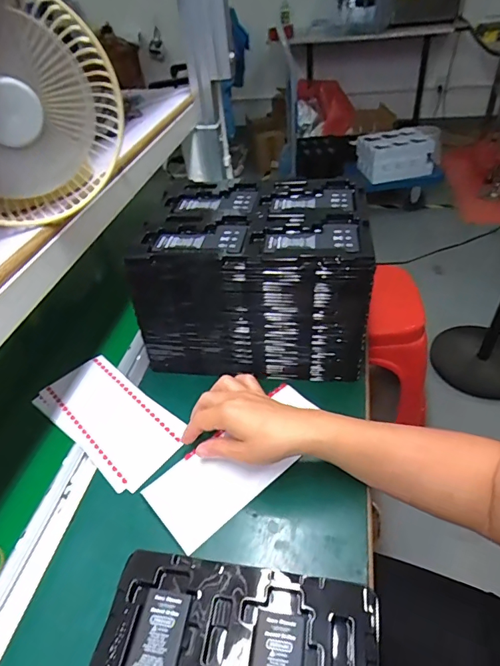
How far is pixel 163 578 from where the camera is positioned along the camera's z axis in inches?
14.87

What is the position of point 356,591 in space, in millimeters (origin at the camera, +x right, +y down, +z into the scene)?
(89, 218, 359)

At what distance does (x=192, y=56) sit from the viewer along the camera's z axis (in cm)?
75.9

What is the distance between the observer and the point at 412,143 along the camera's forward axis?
2.148 meters

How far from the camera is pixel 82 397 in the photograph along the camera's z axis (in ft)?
1.835

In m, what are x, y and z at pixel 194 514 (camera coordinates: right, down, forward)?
(-0.056, 0.181, 0.427)

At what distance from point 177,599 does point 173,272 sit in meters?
0.319

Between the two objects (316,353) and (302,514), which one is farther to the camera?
(316,353)

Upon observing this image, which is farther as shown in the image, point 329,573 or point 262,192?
point 262,192

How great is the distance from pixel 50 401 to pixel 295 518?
351 mm

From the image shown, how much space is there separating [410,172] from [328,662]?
2286 millimetres

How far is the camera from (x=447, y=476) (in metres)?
0.397

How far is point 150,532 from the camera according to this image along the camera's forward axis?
0.413 meters

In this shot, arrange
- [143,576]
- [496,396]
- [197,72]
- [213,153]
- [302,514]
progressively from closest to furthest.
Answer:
[143,576], [302,514], [197,72], [213,153], [496,396]

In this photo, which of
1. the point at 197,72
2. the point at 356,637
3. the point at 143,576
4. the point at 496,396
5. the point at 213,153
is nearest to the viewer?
the point at 356,637

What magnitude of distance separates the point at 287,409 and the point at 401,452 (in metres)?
0.114

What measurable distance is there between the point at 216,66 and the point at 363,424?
68.0 centimetres

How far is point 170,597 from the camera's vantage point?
36.7 cm

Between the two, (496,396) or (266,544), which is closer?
(266,544)

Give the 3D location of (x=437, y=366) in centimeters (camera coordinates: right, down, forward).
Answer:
(61.7, 11.1, 140.6)

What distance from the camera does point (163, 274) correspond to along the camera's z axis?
0.482 meters

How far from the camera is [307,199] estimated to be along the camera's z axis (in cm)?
56.1

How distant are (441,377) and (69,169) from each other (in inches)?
50.64
